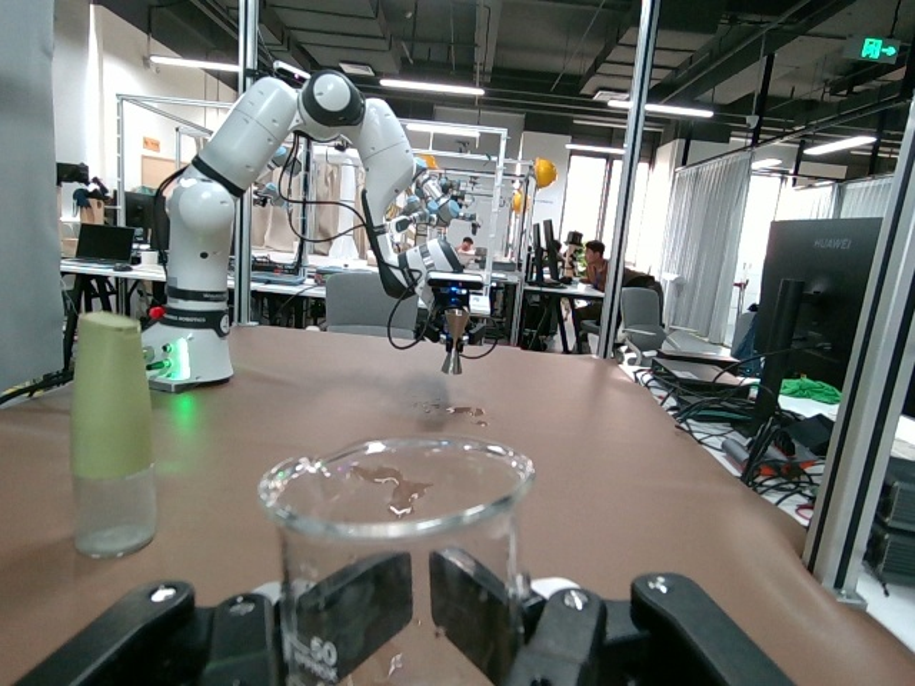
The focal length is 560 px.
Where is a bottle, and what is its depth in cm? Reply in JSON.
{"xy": [112, 408], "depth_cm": 51.8}
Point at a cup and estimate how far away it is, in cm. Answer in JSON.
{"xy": [405, 586], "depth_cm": 9.7}
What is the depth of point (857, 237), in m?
0.994
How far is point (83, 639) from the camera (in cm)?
9.1
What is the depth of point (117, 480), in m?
0.533
